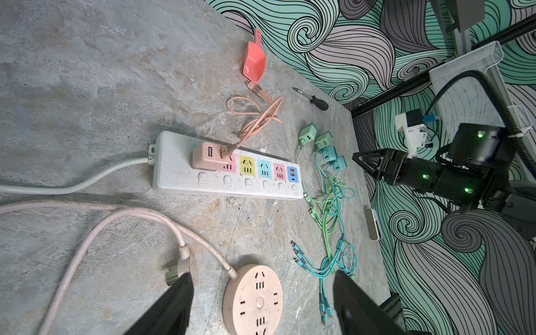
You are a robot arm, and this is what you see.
Input: Does the end effector need a leftward or rightward shift to align with the round pink socket near 255,301? If something is missing from the image, reply 'NOT_FOUND'.
Output: left
Input: After going 30 cm forward, am I still short of the white power strip near 174,174? (yes/no)
If something is missing from the image, reply 'NOT_FOUND'.
Output: No.
Input: what sideways move puts the gripper in line with the pink adapter near 207,158 in centimetres? Count right as positive. If something is missing from the image, reply 'NOT_FOUND'.
Output: -7.1
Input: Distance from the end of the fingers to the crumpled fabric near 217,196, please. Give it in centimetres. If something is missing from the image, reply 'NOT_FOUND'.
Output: NOT_FOUND
